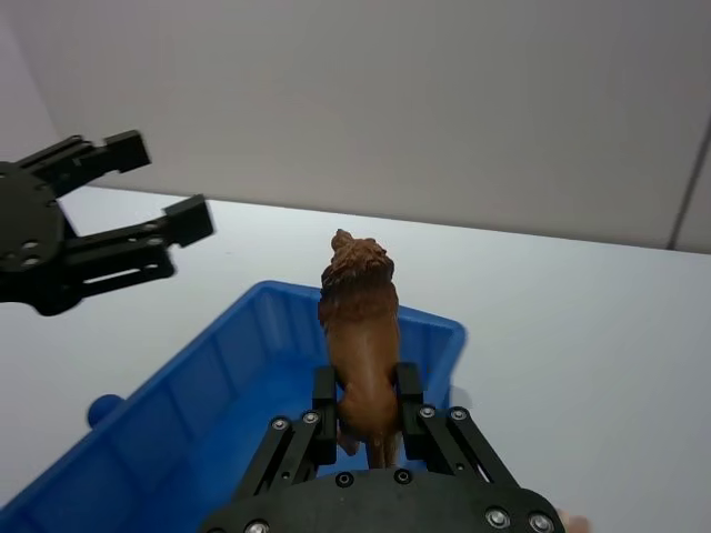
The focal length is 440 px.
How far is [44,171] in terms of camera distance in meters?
0.209

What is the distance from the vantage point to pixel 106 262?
175 millimetres

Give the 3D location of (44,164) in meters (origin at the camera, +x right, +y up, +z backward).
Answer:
(-0.149, 0.049, -0.209)

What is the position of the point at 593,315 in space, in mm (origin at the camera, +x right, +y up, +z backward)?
(225, -46, -409)

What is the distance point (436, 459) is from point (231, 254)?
0.472 meters

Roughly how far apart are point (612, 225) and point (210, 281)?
47.4 cm

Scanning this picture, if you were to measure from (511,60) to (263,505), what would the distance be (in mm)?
478

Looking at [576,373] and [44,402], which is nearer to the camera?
[576,373]

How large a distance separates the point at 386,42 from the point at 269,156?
23.6 cm

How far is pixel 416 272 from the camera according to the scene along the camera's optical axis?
1.620 feet

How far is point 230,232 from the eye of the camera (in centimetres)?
61.2

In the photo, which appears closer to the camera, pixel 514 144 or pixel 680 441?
pixel 680 441

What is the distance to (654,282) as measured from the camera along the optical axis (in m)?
0.437

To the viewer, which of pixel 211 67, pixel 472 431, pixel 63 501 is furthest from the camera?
pixel 211 67

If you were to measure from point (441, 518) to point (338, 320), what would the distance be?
0.084 m

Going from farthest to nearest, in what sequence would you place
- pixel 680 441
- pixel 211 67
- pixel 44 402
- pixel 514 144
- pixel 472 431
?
pixel 211 67
pixel 514 144
pixel 44 402
pixel 680 441
pixel 472 431

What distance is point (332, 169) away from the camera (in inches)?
24.00

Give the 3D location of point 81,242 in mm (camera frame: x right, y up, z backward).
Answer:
(-110, 10, -175)

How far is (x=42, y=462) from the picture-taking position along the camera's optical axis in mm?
341

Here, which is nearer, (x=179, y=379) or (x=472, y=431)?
(x=472, y=431)

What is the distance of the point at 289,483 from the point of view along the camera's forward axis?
116 mm

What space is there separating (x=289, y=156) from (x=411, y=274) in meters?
0.266

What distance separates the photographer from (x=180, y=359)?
0.998ft
